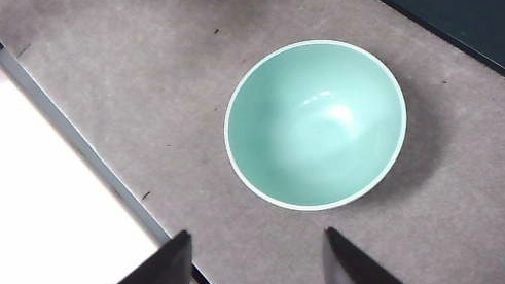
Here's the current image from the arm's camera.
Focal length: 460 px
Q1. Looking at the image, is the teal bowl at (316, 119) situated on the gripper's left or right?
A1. right

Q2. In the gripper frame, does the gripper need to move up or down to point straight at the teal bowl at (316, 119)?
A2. down

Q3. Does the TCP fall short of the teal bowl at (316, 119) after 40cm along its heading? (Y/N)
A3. N

